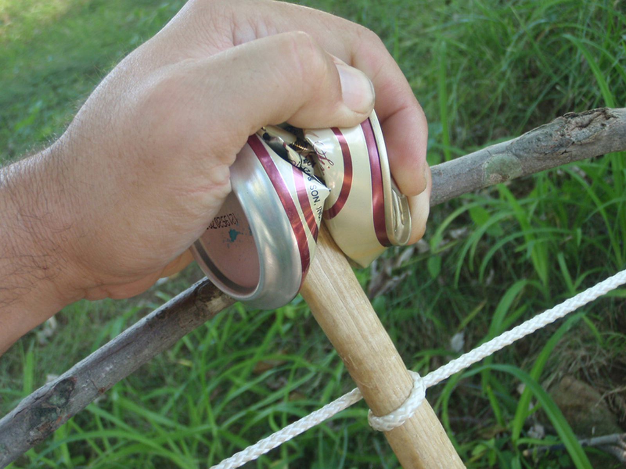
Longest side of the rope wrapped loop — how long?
2.9 cm.

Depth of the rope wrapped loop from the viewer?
39.6 cm.

